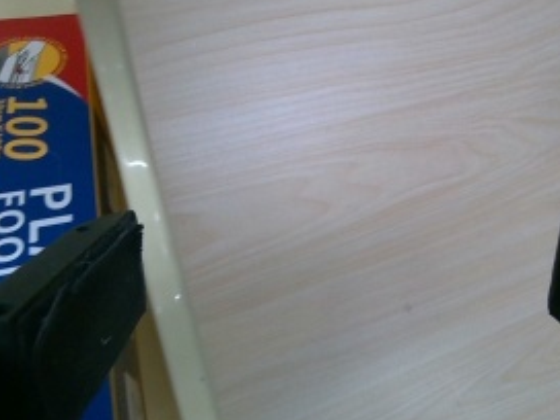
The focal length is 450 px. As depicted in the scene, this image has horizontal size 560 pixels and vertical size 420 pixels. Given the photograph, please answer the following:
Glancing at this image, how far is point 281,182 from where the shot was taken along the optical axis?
11.71 inches

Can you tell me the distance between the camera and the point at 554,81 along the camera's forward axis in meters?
0.354

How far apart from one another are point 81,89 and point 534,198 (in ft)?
1.078

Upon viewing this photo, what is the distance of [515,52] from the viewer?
1.134ft

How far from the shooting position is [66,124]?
0.611ft

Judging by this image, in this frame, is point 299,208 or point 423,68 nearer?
point 299,208

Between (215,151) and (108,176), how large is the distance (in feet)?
0.360

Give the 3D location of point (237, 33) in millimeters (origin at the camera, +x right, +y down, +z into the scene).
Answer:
(-27, -116, 293)

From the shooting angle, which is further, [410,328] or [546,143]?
[546,143]

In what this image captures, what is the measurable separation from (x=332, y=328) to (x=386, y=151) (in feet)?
0.424

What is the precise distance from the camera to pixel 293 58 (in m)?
0.301

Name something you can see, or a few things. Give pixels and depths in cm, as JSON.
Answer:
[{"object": "box", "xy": [21, 190], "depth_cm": 16.7}]

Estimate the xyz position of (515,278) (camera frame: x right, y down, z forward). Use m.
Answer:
(0.184, 0.054, 0.340)

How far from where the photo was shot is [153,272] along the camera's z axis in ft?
0.420

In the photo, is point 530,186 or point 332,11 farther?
point 530,186

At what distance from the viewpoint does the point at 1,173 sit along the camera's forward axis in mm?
170

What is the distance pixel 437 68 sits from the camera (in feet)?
1.075

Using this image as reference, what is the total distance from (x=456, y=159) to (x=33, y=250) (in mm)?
282
